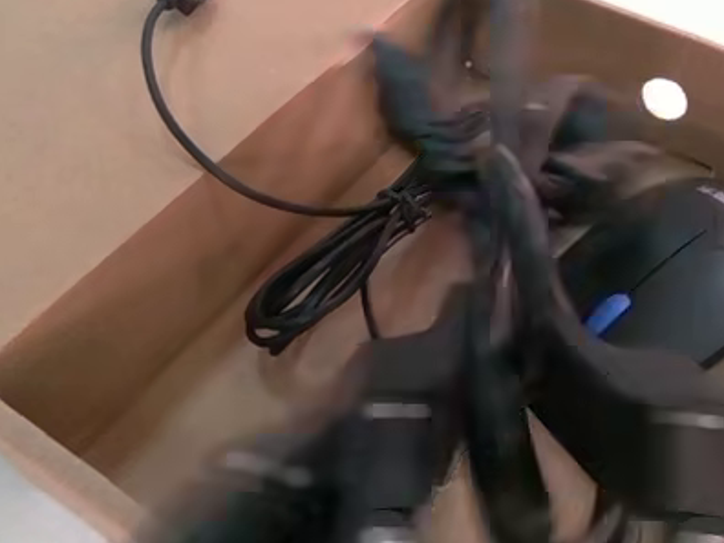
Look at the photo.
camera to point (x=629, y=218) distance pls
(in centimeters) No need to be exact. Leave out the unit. 24
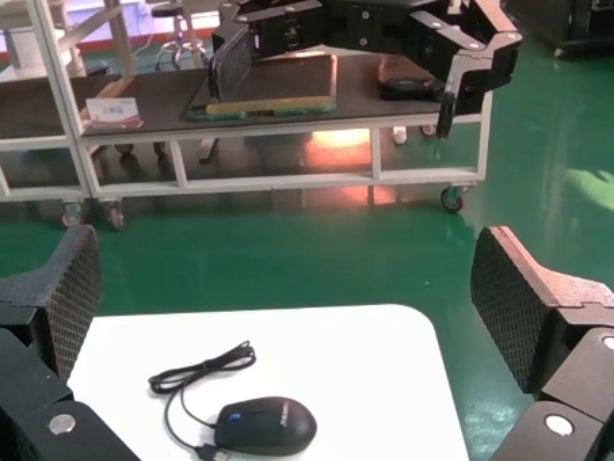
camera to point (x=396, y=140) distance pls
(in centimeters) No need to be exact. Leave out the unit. 268
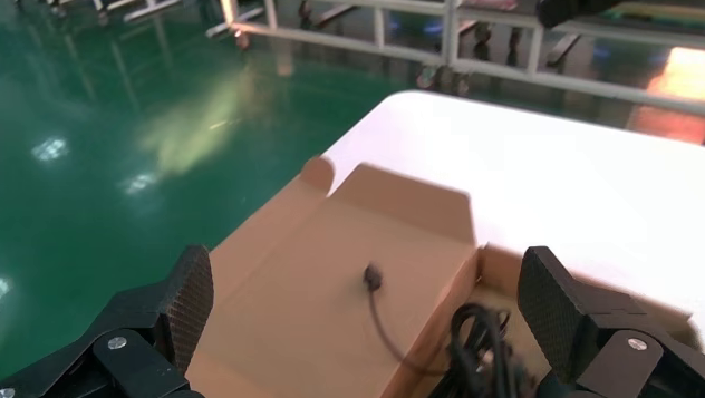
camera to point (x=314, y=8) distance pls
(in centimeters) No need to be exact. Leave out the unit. 323
